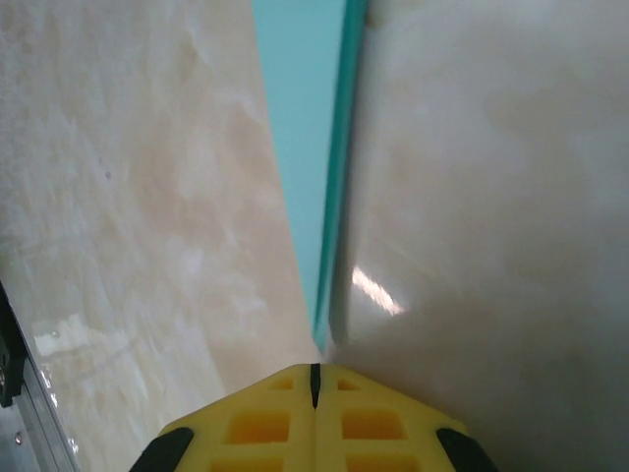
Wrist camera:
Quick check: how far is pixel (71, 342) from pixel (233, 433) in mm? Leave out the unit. 192
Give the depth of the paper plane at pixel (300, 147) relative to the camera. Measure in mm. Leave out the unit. 94
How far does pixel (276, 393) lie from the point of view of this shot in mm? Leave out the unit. 76
